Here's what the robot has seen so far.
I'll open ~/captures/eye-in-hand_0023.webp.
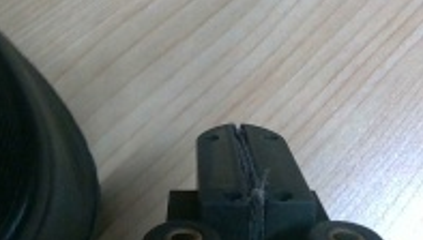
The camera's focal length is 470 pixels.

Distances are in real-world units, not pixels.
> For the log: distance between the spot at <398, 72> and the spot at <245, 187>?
10.6 cm
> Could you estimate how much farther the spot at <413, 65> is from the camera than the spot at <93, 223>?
3.1 cm
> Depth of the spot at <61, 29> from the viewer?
16.2 cm
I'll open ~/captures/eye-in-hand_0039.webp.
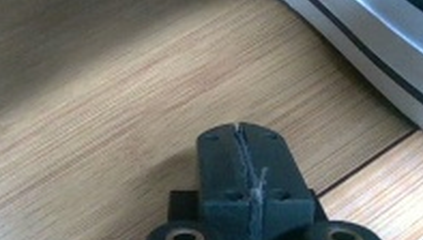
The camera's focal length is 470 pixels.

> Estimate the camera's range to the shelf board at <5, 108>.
12.9 cm
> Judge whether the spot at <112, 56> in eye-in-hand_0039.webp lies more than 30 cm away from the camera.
no
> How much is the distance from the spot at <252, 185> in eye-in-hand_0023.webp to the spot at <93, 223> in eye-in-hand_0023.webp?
7.1 cm
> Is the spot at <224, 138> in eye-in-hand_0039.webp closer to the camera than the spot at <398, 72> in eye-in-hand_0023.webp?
yes
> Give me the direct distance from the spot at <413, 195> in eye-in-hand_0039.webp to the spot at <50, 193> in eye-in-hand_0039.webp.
8.6 cm
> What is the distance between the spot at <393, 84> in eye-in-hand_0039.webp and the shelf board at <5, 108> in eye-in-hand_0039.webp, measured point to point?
10.4 cm
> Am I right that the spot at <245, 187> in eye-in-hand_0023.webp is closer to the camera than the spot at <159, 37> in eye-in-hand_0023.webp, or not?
yes
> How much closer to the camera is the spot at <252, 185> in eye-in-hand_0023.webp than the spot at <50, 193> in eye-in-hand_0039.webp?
2.9 cm
